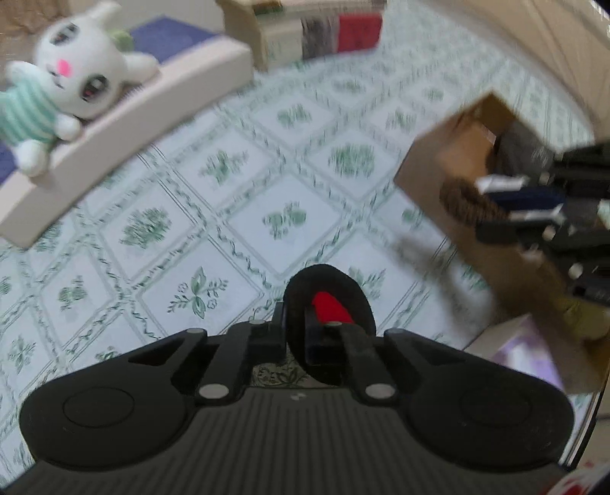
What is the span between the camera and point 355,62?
14.61 inches

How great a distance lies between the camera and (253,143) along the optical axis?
28.0 centimetres

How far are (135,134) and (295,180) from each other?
0.178 metres

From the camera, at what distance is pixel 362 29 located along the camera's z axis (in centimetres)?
35.2

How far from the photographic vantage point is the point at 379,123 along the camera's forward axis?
12.05 inches

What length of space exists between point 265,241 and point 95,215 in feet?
0.586

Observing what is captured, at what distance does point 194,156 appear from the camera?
0.885 ft

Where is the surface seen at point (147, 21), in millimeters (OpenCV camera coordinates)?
(-356, -521, 449)

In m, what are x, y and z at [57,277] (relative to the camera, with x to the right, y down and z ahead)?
(-0.239, 0.036, 0.206)

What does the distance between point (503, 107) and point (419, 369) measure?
0.386m

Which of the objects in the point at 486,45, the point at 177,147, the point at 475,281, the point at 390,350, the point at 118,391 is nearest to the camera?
the point at 118,391

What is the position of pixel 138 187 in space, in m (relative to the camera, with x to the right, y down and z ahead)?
(-0.160, -0.054, 0.252)

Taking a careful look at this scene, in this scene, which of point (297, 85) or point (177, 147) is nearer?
point (177, 147)

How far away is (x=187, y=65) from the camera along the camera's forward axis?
0.256 metres

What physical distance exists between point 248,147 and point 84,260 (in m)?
0.202

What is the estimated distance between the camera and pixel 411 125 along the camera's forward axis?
0.311 m

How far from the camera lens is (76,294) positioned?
0.662 feet

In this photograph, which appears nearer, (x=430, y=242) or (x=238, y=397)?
(x=238, y=397)

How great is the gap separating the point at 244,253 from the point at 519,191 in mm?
210

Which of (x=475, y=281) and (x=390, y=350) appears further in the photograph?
(x=475, y=281)

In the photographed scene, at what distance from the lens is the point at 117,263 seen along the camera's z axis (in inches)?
8.62

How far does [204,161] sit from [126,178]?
0.288ft

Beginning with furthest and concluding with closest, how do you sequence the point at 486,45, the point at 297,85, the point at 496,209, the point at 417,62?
1. the point at 486,45
2. the point at 417,62
3. the point at 297,85
4. the point at 496,209
